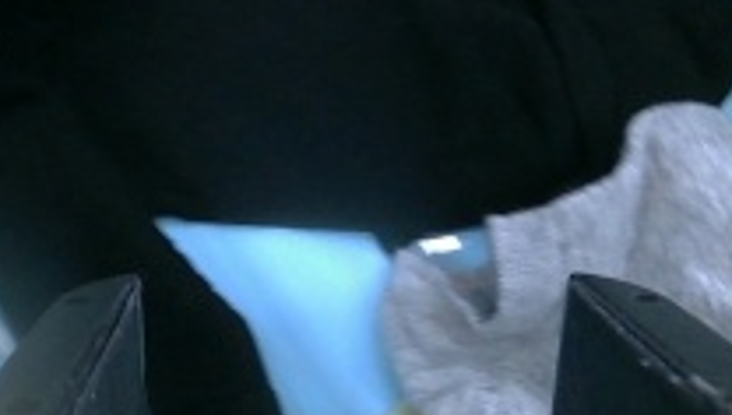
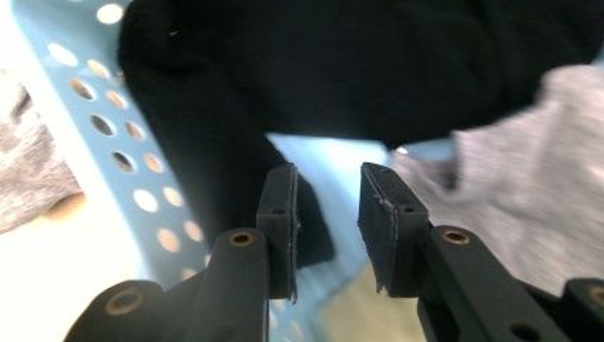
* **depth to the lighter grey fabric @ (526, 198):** 11.4 cm
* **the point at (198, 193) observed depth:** 12.6 cm
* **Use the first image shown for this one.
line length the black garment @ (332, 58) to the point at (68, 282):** 8.8 cm
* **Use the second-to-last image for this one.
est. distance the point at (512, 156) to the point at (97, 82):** 10.8 cm
